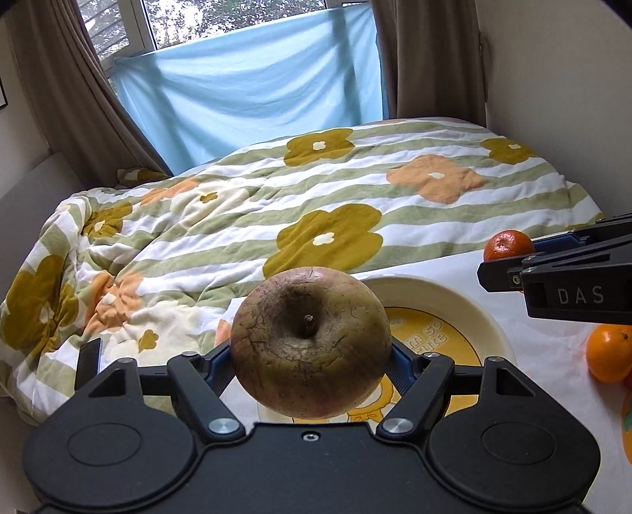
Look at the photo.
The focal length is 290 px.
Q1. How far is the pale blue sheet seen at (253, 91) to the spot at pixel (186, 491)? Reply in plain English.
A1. ~152.0 centimetres

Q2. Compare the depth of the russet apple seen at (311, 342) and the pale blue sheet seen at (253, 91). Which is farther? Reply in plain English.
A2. The pale blue sheet is more distant.

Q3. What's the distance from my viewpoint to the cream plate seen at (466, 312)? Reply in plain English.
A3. Somewhere near 22.8 centimetres.

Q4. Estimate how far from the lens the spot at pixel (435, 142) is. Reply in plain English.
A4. Somewhere near 91.7 centimetres.

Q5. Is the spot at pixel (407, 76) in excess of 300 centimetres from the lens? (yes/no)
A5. No.

